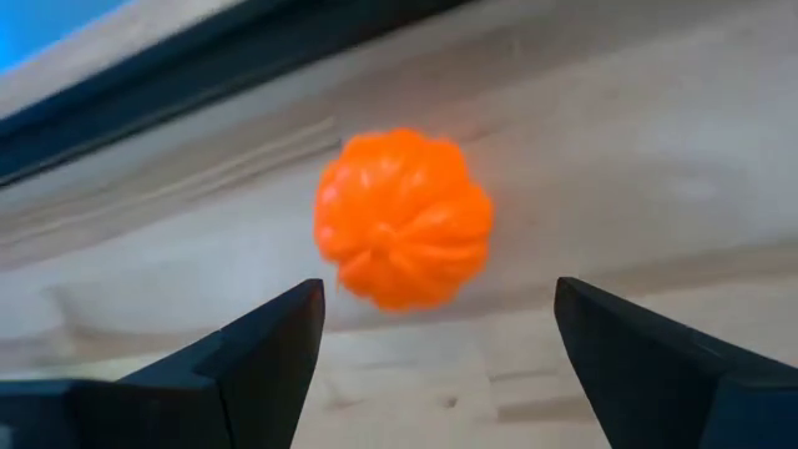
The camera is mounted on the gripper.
**How wide is the orange fruit, so I know how far to open the claw?
[A] 29 millimetres
[B] 49 millimetres**
B

**What's the camera depth reading for the orange fruit?
[A] 101 millimetres
[B] 185 millimetres**
A

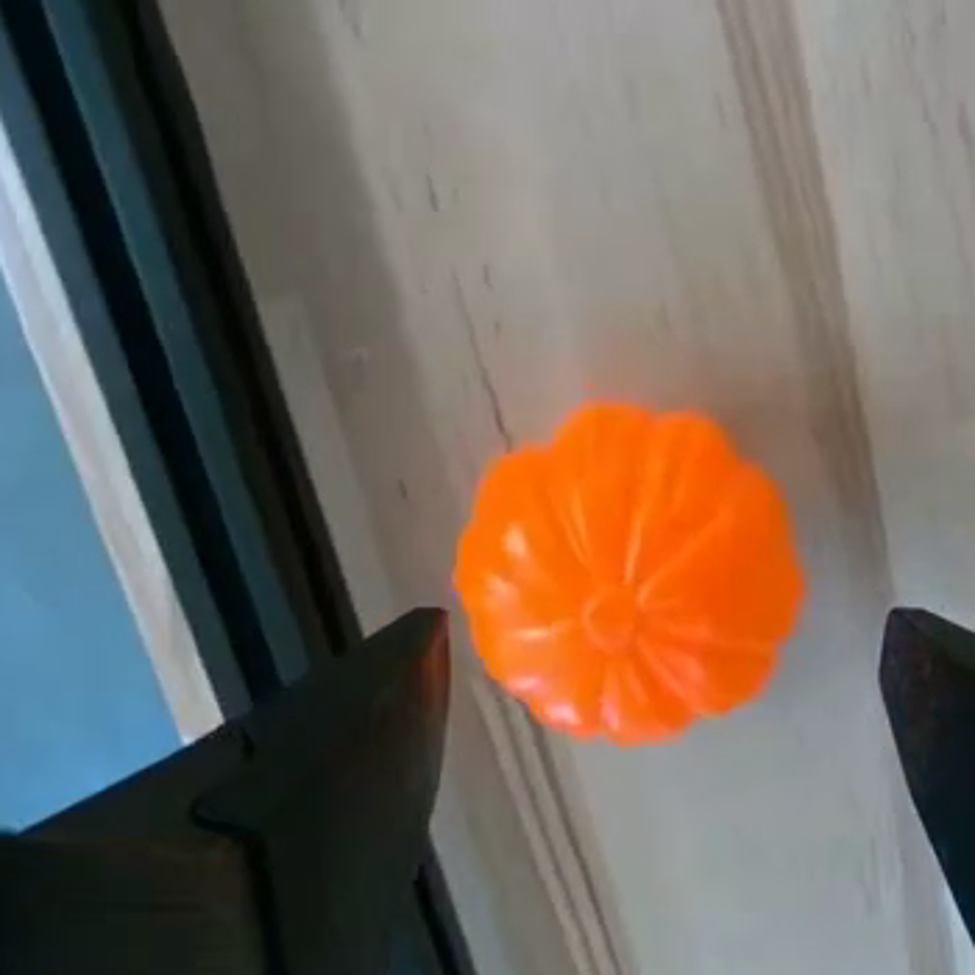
**How wide is the orange produce, so I know how far to open the claw?
[A] 29 millimetres
[B] 49 millimetres**
B

**What's the camera depth reading for the orange produce?
[A] 66 millimetres
[B] 121 millimetres
[C] 36 millimetres
[D] 20 millimetres**
B

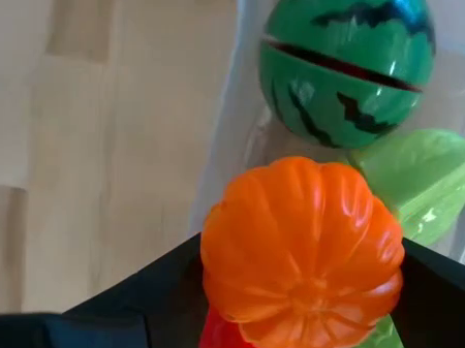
**How wide is the orange pumpkin-like toy, so I know how far to open the claw?
[A] 90 millimetres
[B] 49 millimetres
[C] 26 millimetres**
B

**What's the camera depth reading for the orange pumpkin-like toy?
[A] 74 millimetres
[B] 42 millimetres**
A

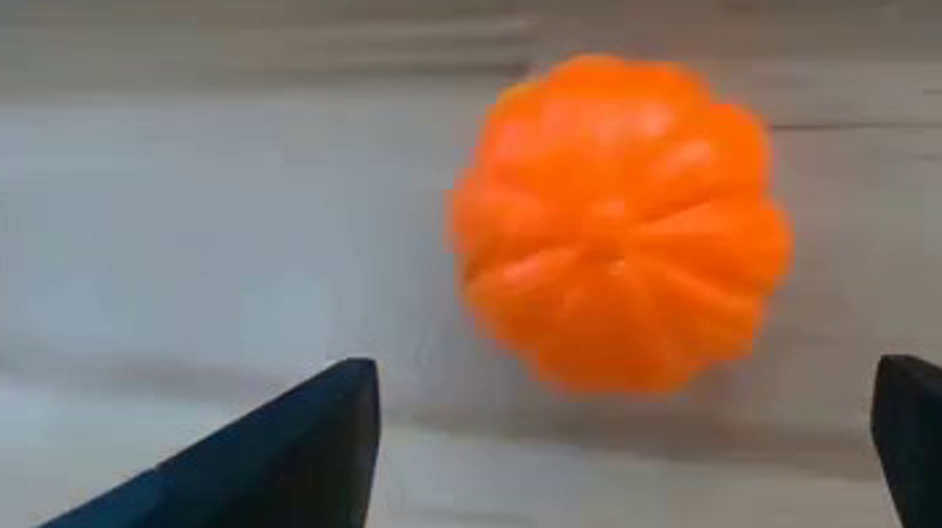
**What's the camera depth reading for the orange pumpkin-like toy?
[A] 256 millimetres
[B] 1210 millimetres
[C] 557 millimetres
[D] 118 millimetres**
D

